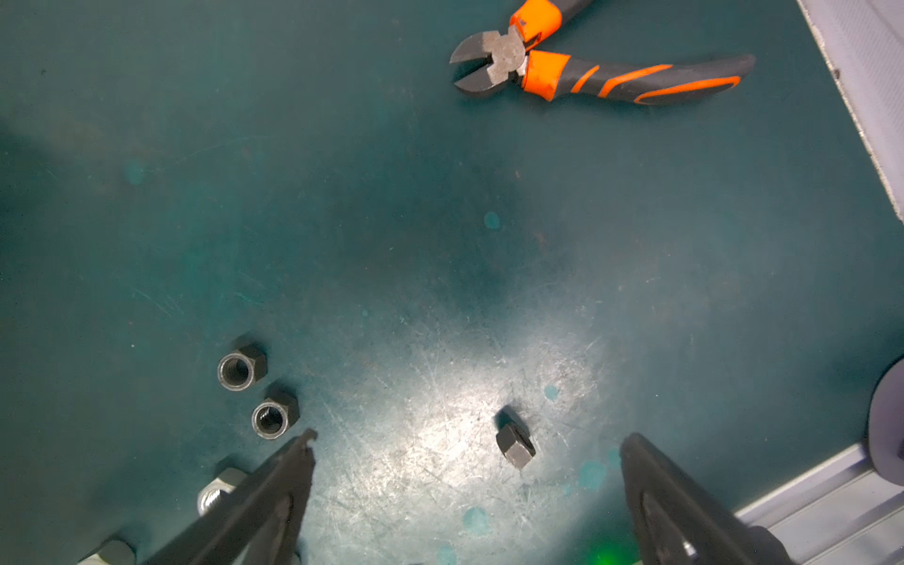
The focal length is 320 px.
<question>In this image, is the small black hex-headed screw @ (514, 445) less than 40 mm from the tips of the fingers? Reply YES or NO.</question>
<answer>NO</answer>
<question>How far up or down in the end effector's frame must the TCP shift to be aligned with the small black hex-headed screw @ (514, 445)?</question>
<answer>68 mm down</answer>
